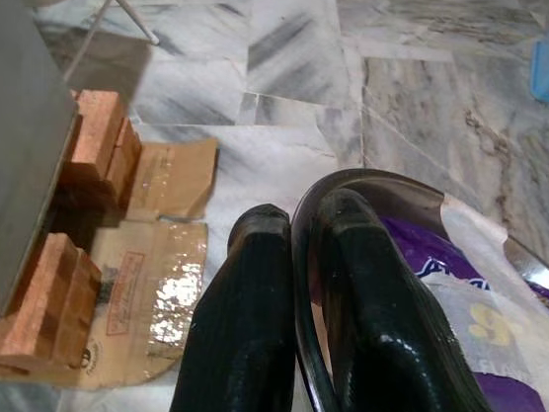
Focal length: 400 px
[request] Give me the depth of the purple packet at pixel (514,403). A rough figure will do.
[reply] 4 inches
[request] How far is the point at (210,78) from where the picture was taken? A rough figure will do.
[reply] 47 inches
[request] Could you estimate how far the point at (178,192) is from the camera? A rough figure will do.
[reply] 38 inches
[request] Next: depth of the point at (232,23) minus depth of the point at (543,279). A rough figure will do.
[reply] 45 inches
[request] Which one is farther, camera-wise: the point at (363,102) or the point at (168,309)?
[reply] The point at (363,102)
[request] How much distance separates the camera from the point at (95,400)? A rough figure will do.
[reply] 30 inches
